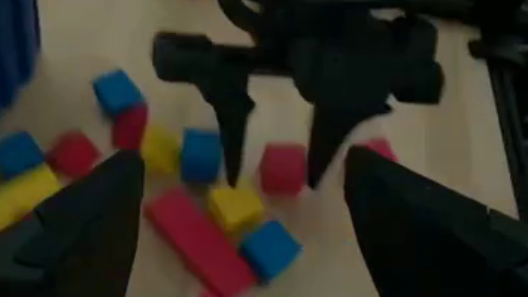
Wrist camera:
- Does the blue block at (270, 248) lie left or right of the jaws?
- right
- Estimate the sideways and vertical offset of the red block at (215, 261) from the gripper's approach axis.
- left: 0.2 centimeters / down: 17.1 centimeters
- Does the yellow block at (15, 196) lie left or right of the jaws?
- left
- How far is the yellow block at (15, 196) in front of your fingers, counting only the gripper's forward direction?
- 19.3 centimeters
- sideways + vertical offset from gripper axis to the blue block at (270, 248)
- right: 3.5 centimeters / down: 16.0 centimeters
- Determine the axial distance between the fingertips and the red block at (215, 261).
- 17.6 centimeters
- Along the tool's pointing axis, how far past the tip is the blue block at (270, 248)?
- 17.6 centimeters
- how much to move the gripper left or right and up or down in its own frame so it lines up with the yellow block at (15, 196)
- left: 14.2 centimeters / down: 13.0 centimeters
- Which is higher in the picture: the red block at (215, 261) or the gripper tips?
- the gripper tips
